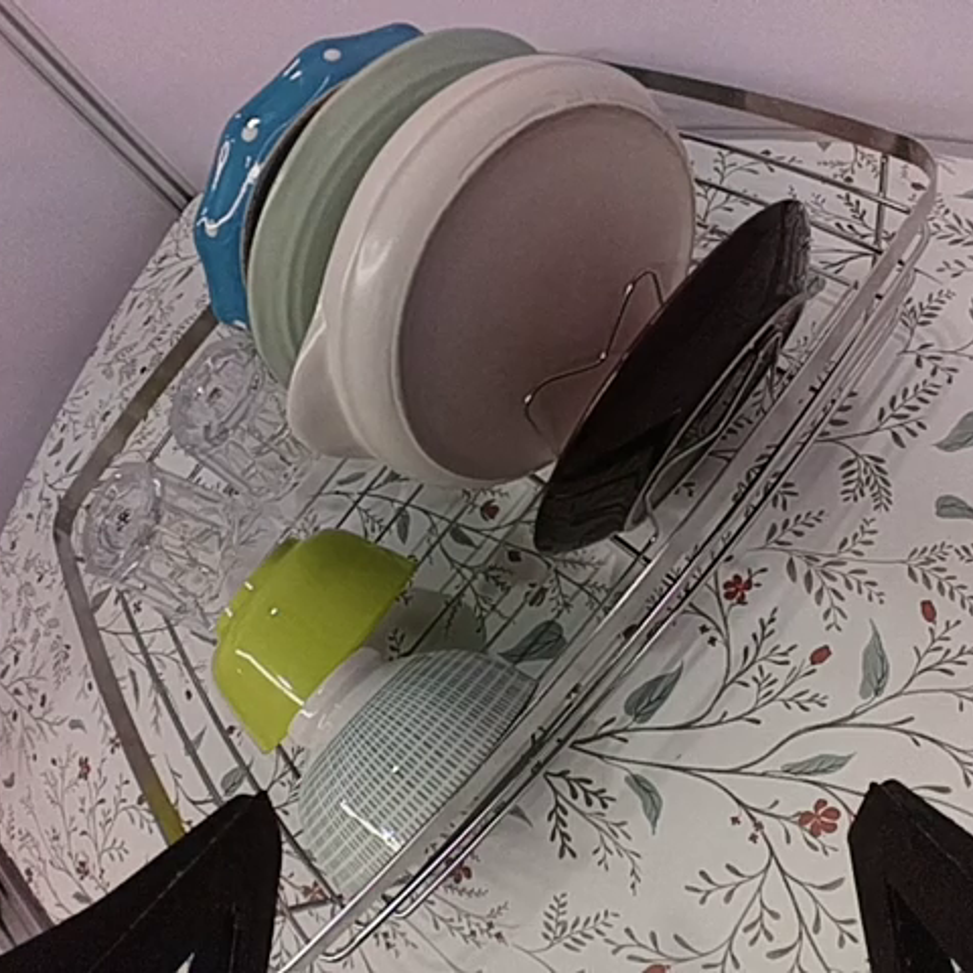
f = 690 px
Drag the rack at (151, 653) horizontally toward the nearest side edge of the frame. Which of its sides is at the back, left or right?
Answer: Right
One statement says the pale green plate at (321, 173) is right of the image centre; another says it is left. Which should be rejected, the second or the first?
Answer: The first
